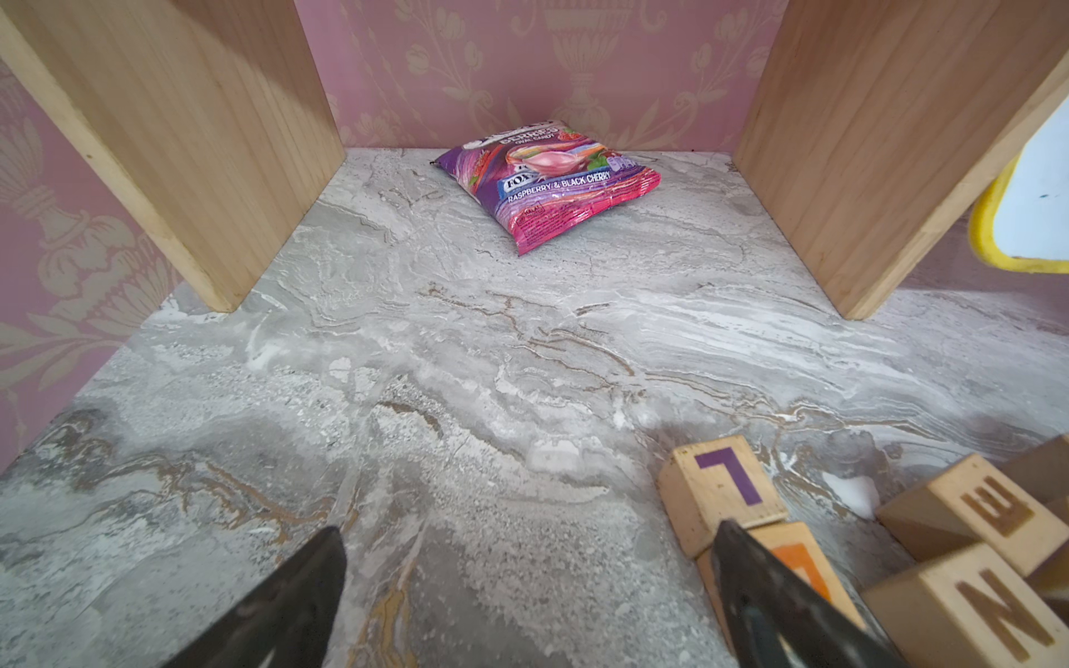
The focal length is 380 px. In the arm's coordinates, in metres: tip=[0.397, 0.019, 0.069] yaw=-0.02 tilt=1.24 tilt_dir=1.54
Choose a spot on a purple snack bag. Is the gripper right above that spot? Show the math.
Purple snack bag: at (547, 185)
Where the gripper would land: (528, 595)
Error right in the picture ≈ 0.013 m
Error up in the picture ≈ 0.215 m
Picture right, in the arm's axes = (cos(yaw), sin(yaw)) = (cos(-0.02), sin(-0.02)) = (1.000, -0.020)
Picture up, in the arm's axes = (-sin(yaw), cos(yaw)) = (0.020, 1.000)
Move = error right * picture right + error up * picture up = 0.013 * (1.000, -0.020) + 0.215 * (0.020, 1.000) = (0.017, 0.215) m
Target = tip + move = (0.397, 0.019) + (0.017, 0.215) = (0.414, 0.234) m
Length of the move = sqrt(0.017^2 + 0.215^2) = 0.216 m
Lined up (within 0.02 m)? 0.216 >= 0.02, so no
